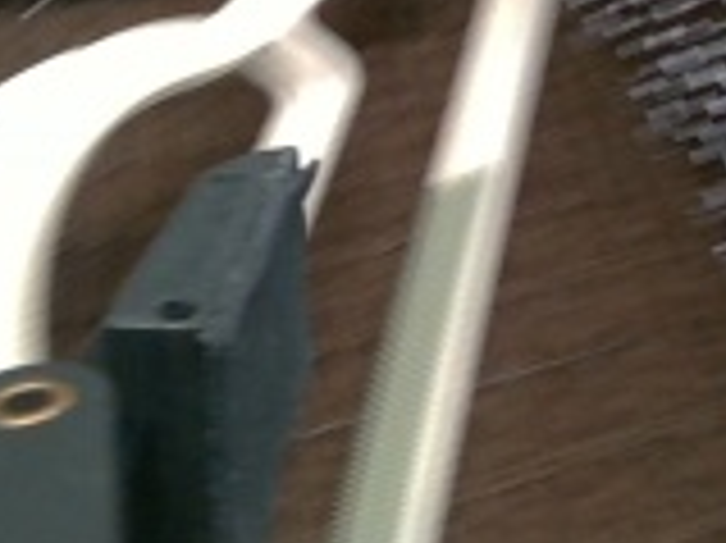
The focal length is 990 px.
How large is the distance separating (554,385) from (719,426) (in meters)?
0.045

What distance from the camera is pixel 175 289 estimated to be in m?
0.078

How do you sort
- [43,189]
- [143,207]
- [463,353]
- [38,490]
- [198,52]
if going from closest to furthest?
[38,490]
[43,189]
[198,52]
[463,353]
[143,207]

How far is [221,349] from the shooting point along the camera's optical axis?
2.86 inches

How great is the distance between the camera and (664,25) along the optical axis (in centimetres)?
30.9

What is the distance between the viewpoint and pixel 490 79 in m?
0.336

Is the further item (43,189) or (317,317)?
(317,317)

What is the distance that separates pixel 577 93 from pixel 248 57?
4.88 inches

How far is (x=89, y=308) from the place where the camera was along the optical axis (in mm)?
282

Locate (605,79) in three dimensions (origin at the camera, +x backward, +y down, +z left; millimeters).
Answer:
(-339, -67, -85)

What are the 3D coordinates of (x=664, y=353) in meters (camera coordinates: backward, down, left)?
(-0.278, 0.023, -0.085)

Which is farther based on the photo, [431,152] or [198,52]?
[431,152]

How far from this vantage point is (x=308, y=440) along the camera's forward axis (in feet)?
0.861

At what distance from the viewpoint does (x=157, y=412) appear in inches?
2.92

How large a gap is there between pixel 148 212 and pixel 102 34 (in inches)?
3.12

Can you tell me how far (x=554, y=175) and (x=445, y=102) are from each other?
0.046 meters

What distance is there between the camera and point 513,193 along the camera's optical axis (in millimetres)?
309
